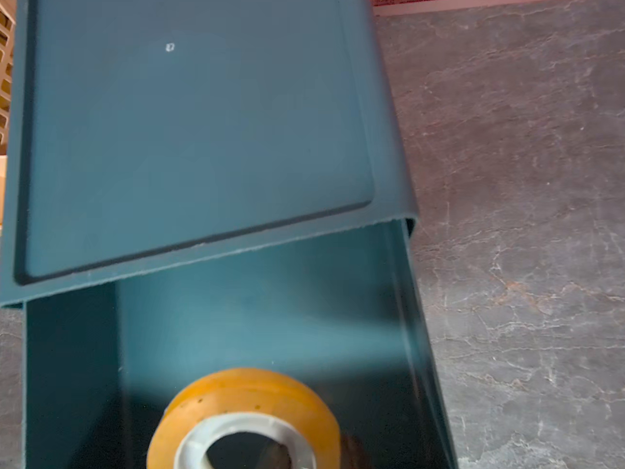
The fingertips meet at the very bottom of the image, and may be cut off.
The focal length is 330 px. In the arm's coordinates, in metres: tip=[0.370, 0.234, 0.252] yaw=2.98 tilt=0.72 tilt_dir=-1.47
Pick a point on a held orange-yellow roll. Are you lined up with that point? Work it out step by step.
Held orange-yellow roll: pixel (250, 390)
Where the gripper would land if lowered straight down: (314, 455)
Offset right in the picture ≈ -0.015 m
Offset up in the picture ≈ 0.018 m
Picture right, in the arm's axes = (cos(yaw), sin(yaw)) = (cos(2.98), sin(2.98)) = (-0.987, 0.161)
Picture up, in the arm's axes = (-sin(yaw), cos(yaw)) = (-0.161, -0.987)
Move = offset right · picture right + offset up · picture up = -0.015 · (-0.987, 0.161) + 0.018 · (-0.161, -0.987) = (0.012, -0.020) m
Target = tip + move = (0.370, 0.234) + (0.012, -0.020) = (0.382, 0.214) m
Length of the move = √(0.012² + (-0.020)²) = 0.023 m
Lined up (within 0.02 m)? 0.023 ≥ 0.02, so no
